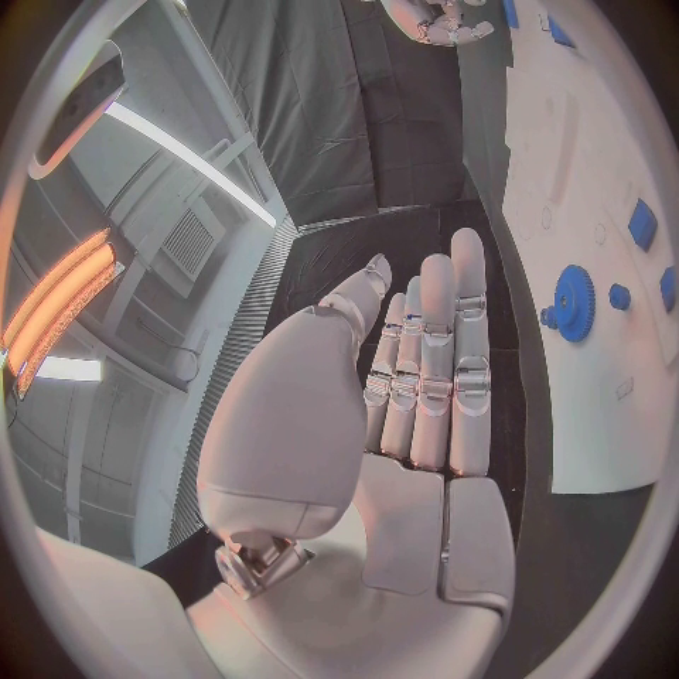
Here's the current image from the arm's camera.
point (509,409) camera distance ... 20.0in.
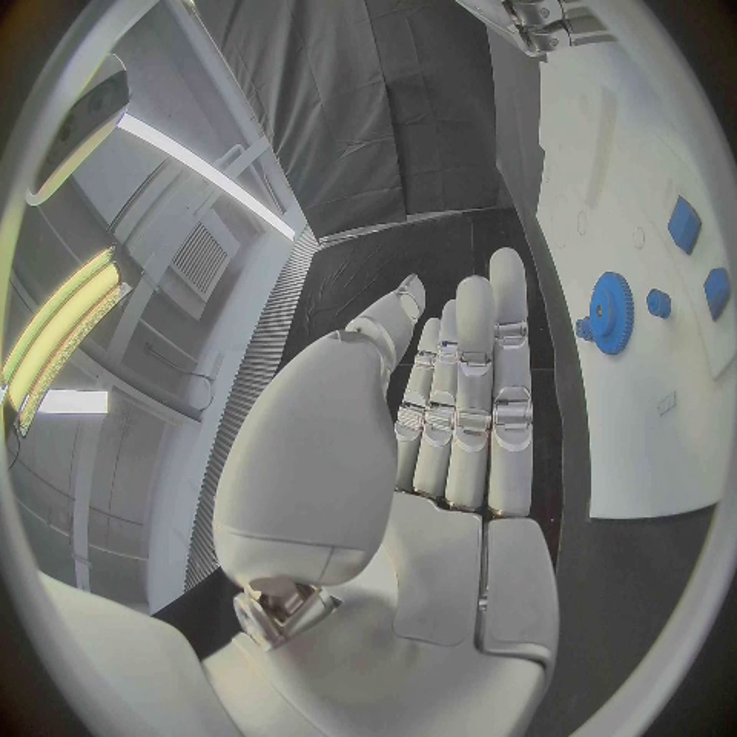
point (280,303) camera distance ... 46.6in.
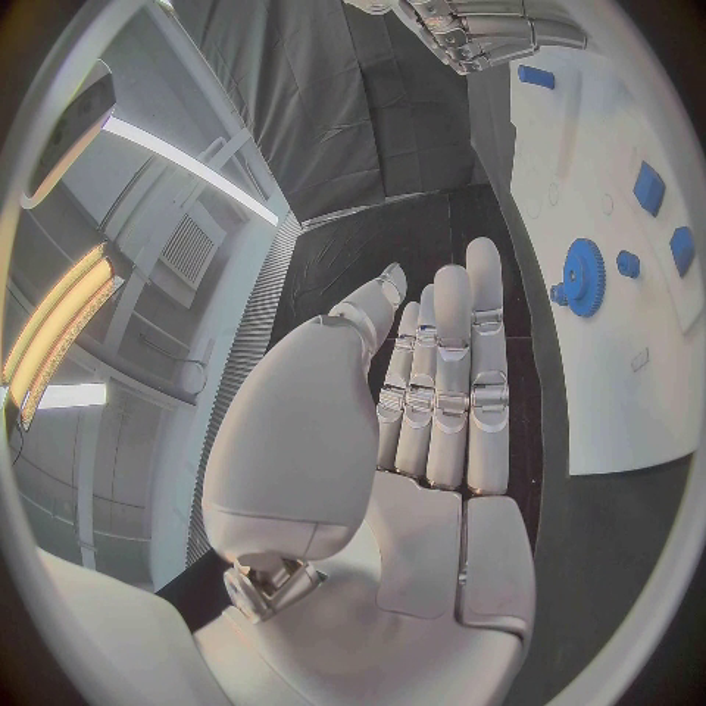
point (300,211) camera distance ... 48.6in.
